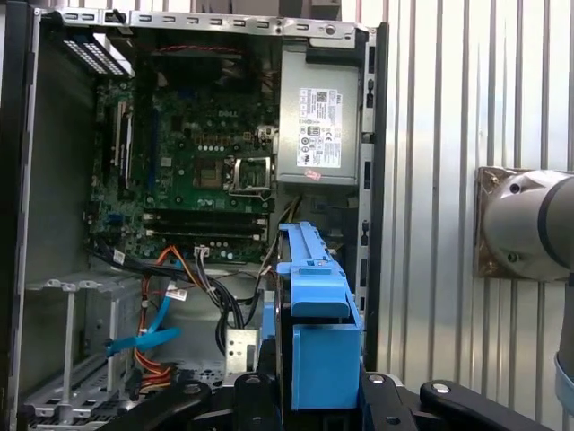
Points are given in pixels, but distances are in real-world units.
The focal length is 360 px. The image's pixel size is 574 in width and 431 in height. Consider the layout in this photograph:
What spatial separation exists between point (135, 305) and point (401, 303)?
0.354 m

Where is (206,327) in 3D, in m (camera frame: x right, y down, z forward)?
(-0.109, 0.151, 0.498)

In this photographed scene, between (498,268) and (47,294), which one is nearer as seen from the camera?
(47,294)

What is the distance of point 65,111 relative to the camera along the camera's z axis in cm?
41.5

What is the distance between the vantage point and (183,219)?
0.476 metres

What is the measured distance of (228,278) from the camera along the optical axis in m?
0.492

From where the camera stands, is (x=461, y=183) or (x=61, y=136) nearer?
(x=61, y=136)

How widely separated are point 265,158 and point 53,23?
26.2cm

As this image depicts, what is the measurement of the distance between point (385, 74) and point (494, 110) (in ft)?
0.917

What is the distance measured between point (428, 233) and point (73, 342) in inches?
17.94

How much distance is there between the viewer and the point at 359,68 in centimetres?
34.8

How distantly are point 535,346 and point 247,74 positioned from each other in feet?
1.790

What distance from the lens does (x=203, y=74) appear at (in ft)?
1.292

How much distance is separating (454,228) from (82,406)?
1.645 ft

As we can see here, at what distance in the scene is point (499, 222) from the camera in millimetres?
472

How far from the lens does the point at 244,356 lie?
337 millimetres

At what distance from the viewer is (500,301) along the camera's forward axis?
0.510 meters

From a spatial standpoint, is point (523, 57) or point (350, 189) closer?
point (350, 189)

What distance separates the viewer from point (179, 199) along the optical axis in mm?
483

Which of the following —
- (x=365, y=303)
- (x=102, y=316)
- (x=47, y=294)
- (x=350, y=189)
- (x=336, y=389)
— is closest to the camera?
(x=336, y=389)

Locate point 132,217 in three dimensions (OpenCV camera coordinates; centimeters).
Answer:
(-20.7, -0.3, 48.1)

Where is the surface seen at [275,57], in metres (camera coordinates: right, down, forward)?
(-0.010, -0.172, 0.377)

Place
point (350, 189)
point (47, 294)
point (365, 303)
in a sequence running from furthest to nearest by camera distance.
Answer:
1. point (47, 294)
2. point (350, 189)
3. point (365, 303)
